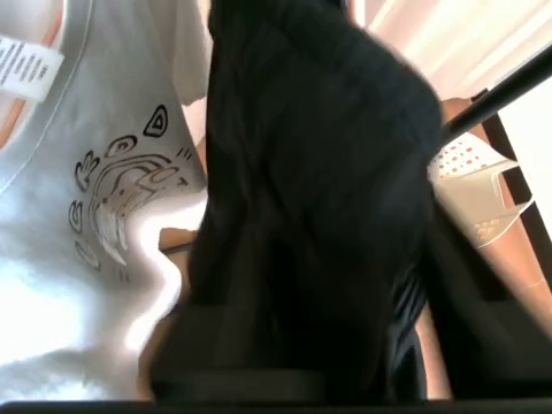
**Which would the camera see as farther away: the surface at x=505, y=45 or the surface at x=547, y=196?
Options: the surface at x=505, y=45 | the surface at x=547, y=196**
the surface at x=547, y=196

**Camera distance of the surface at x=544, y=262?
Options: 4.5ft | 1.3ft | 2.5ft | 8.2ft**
4.5ft

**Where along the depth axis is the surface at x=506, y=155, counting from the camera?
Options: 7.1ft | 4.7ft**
4.7ft

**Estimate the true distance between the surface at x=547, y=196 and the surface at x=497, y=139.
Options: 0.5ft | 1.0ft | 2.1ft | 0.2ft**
1.0ft

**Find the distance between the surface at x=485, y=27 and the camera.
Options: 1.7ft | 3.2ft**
3.2ft

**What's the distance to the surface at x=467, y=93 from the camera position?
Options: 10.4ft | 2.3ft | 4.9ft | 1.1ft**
4.9ft

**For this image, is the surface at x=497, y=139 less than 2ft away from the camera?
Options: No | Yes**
No

